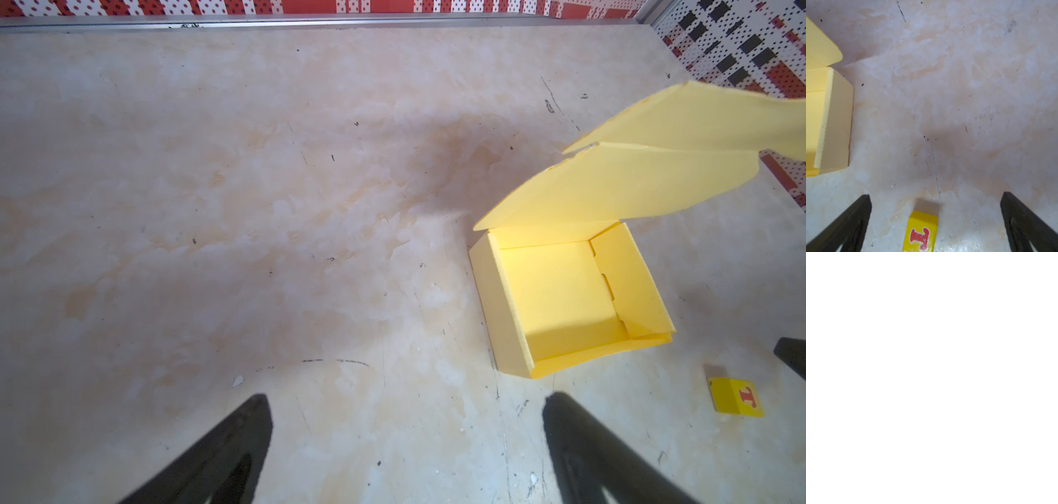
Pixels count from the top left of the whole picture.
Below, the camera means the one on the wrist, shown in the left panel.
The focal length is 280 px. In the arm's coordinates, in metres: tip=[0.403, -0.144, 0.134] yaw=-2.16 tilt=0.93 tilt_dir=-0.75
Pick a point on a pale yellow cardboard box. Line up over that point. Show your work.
Pale yellow cardboard box: pixel (563, 297)
Where the gripper would land: (369, 404)
Error right in the image ~ 0.183 m
Error up in the image ~ 0.086 m
Image right, in the arm's axes = (cos(yaw), sin(yaw)) = (cos(-2.16), sin(-2.16)) = (-0.556, -0.831)
Image up, in the arm's axes = (-sin(yaw), cos(yaw)) = (0.831, -0.556)
Move = error right * image right + error up * image up = 0.183 * (-0.556, -0.831) + 0.086 * (0.831, -0.556) = (-0.030, -0.200) m
Goal = tip + move = (0.403, -0.144) + (-0.030, -0.200) = (0.373, -0.344) m
Distance to move = sqrt((-0.030)**2 + (-0.200)**2) = 0.202 m
Lined up before moving (within 0.02 m)? 0.202 >= 0.02, so no
